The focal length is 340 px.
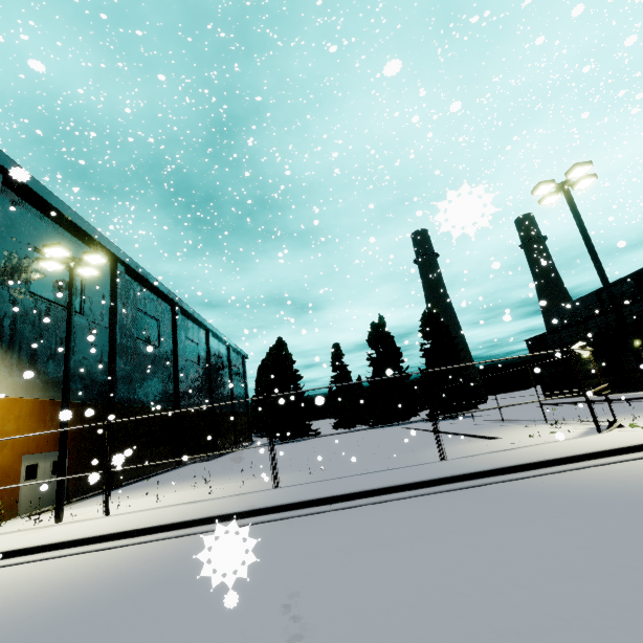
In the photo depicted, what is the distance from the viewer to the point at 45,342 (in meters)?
17.1

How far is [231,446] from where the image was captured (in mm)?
47583

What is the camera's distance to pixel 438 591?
13.3 feet

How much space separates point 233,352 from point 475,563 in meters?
54.8

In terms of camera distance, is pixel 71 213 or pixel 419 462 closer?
pixel 419 462

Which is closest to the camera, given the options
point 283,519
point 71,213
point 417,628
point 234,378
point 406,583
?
point 417,628

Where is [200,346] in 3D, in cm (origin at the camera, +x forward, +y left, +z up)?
(4077, 1481, -306)

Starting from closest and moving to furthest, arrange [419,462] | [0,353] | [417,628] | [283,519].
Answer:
[417,628] < [283,519] < [419,462] < [0,353]

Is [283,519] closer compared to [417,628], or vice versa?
[417,628]

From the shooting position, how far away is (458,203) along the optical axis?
67 cm

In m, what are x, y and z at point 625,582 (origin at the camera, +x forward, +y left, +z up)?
(3.68, -3.29, -2.84)

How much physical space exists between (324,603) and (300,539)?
2.59 meters

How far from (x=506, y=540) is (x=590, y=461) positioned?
5.56 metres

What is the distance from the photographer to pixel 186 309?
116ft

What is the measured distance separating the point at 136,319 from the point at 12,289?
1117cm

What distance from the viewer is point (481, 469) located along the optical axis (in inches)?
349

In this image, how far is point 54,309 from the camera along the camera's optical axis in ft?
59.5

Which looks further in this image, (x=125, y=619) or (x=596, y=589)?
(x=125, y=619)

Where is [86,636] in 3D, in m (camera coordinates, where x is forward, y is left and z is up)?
(4.30, 3.03, -4.06)

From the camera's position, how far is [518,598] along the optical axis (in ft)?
12.1

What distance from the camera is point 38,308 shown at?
669 inches

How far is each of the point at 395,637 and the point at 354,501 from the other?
17.9 feet

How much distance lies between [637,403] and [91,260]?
31966 mm
